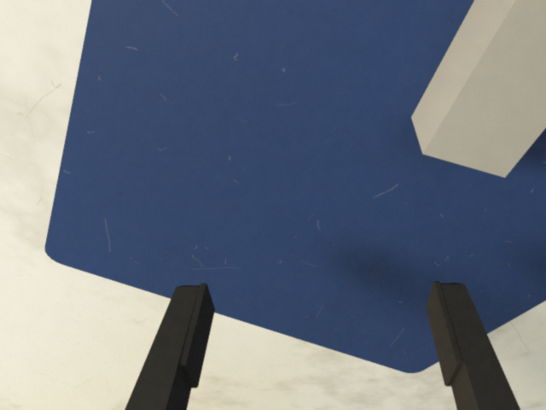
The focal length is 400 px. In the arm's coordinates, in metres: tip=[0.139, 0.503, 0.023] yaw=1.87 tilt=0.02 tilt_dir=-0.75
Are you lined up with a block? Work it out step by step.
Block: pixel (514, 76)
Spot straight below the gripper: (321, 204)
Error right in the picture ≈ 0.047 m
Error up in the picture ≈ 0.062 m
Picture right, in the arm's axes = (cos(yaw), sin(yaw)) = (cos(1.87), sin(1.87)) = (-0.295, 0.956)
Picture up, in the arm's axes = (-sin(yaw), cos(yaw)) = (-0.956, -0.295)
Move = error right · picture right + error up · picture up = 0.047 · (-0.295, 0.956) + 0.062 · (-0.956, -0.295) = (-0.073, 0.027) m
New position = tip + move = (0.139, 0.503) + (-0.073, 0.027) = (0.066, 0.530) m
Distance to move = √((-0.073)² + 0.027²) = 0.078 m
Lined up (within 0.02 m)? 0.078 ≥ 0.02, so no
